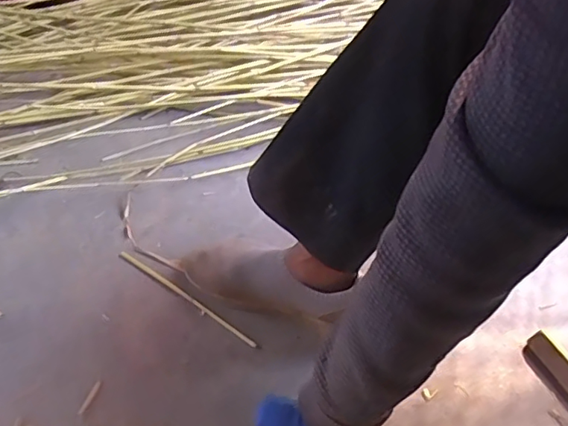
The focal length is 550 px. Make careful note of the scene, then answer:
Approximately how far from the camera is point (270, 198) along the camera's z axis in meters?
0.624

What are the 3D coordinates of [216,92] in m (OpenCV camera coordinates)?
(-0.115, -0.203, 0.930)

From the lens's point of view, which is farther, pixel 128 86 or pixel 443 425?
pixel 128 86

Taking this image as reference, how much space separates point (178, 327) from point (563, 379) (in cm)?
50.3

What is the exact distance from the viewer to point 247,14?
109.8 cm

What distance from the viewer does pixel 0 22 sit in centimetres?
99.9

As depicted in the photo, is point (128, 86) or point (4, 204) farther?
point (128, 86)

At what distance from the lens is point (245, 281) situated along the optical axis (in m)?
0.736

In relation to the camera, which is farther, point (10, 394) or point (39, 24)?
point (39, 24)

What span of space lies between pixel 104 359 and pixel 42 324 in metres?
0.104

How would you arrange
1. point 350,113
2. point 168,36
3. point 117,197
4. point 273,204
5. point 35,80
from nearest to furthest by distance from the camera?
point 350,113 → point 273,204 → point 117,197 → point 35,80 → point 168,36

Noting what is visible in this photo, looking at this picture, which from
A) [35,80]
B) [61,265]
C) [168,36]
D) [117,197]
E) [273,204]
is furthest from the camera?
[168,36]

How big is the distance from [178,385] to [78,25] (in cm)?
71.4

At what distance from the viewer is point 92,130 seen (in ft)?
2.813

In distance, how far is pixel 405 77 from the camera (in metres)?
0.483

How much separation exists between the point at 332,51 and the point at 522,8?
28.35 inches

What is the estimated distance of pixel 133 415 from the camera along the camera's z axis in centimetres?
63.7

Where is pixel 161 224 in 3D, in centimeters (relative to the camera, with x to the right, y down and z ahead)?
(-18.8, 1.8, 82.9)

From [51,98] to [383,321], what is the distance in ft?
2.385

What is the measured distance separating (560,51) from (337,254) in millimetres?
409

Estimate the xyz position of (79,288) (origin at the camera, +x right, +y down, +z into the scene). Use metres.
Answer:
(-0.287, 0.106, 0.746)

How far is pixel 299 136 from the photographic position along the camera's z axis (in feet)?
1.890

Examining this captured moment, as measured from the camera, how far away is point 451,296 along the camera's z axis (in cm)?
37.8
